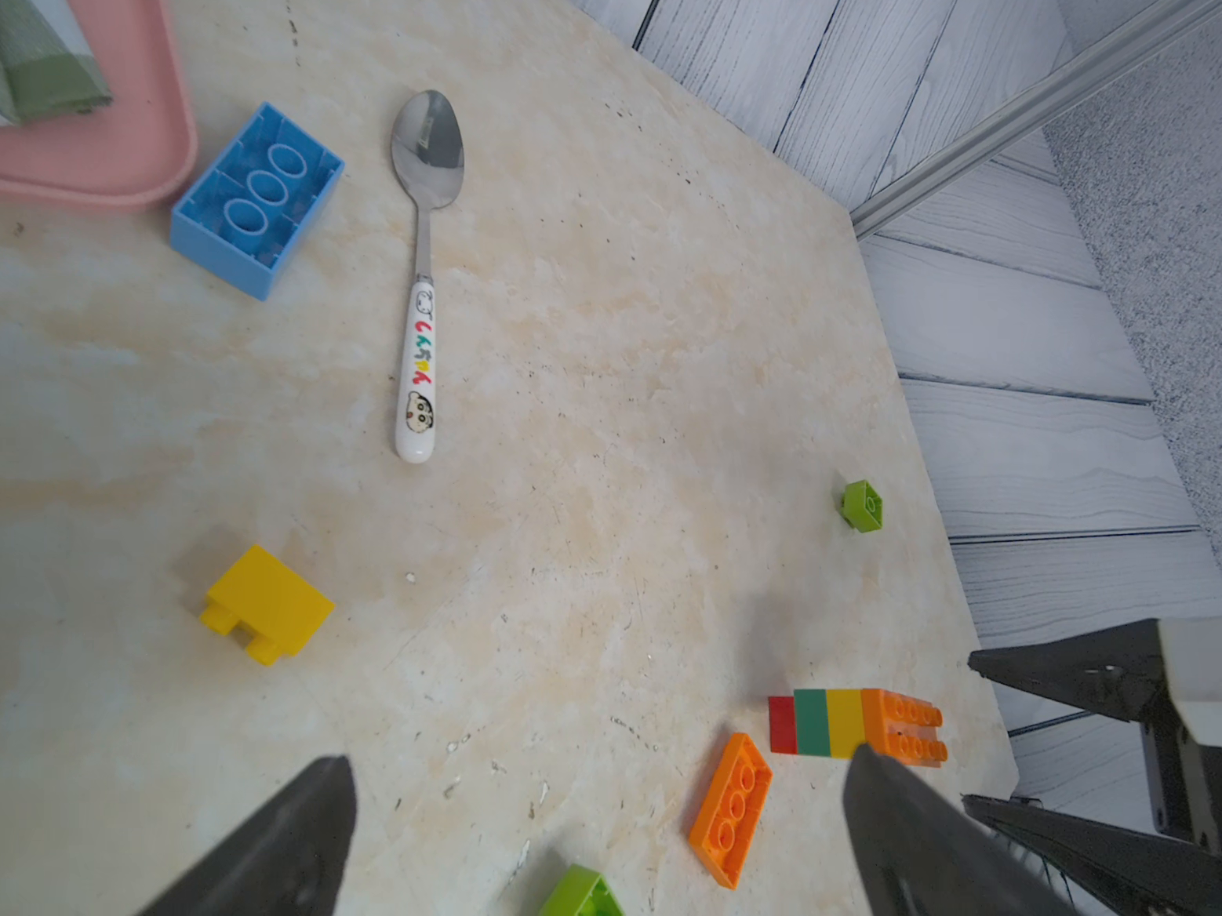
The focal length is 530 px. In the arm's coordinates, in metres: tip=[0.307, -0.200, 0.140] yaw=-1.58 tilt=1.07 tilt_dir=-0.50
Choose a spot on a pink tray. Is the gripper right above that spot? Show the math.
Pink tray: at (128, 179)
Spot straight below the gripper: (351, 747)
Error right in the image: about -0.109 m
Error up in the image: about 0.169 m
Image right, in the arm's axes = (cos(yaw), sin(yaw)) = (cos(-1.58), sin(-1.58)) = (-0.009, -1.000)
Image up, in the arm's axes = (-sin(yaw), cos(yaw)) = (1.000, -0.009)
Move = error right * image right + error up * image up = -0.109 * (-0.009, -1.000) + 0.169 * (1.000, -0.009) = (0.170, 0.107) m
Goal = tip + move = (0.307, -0.200) + (0.170, 0.107) = (0.477, -0.093) m
Distance to move = sqrt(0.170^2 + 0.107^2) = 0.201 m
Lined up (within 0.02 m)? 0.201 >= 0.02, so no
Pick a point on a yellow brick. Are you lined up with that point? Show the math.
Yellow brick: at (266, 597)
Spot straight below the gripper: (351, 747)
Error right in the image: about -0.039 m
Error up in the image: about 0.042 m
Image right, in the arm's axes = (cos(yaw), sin(yaw)) = (cos(-1.58), sin(-1.58)) = (-0.009, -1.000)
Image up, in the arm's axes = (-sin(yaw), cos(yaw)) = (1.000, -0.009)
Move = error right * image right + error up * image up = -0.039 * (-0.009, -1.000) + 0.042 * (1.000, -0.009) = (0.042, 0.039) m
Goal = tip + move = (0.307, -0.200) + (0.042, 0.039) = (0.349, -0.161) m
Distance to move = sqrt(0.042^2 + 0.039^2) = 0.057 m
Lined up (within 0.02 m)? 0.057 >= 0.02, so no
